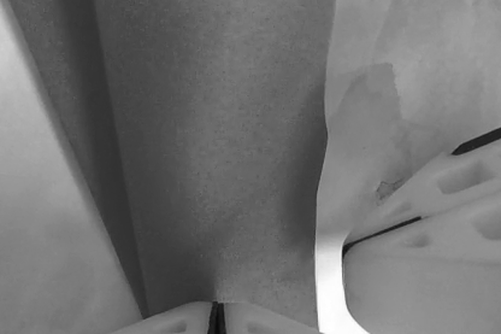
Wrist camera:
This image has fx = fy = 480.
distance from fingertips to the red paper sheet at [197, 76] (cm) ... 5
